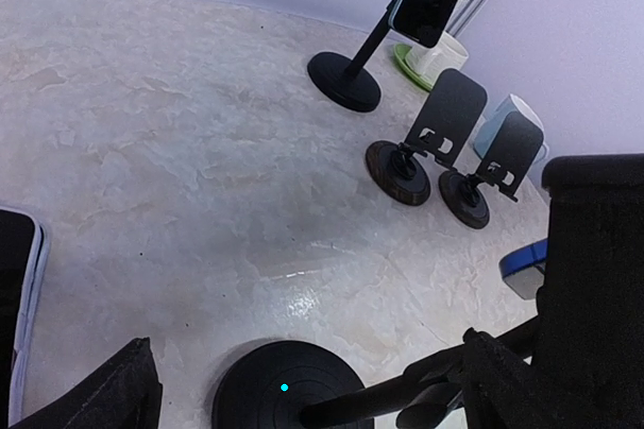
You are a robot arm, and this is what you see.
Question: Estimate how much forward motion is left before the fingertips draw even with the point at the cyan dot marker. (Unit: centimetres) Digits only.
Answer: 7.2

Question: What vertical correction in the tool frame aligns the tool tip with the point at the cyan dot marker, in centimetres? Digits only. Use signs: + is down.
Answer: 13.1

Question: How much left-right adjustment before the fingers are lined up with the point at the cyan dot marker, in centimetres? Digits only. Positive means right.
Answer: -1.4

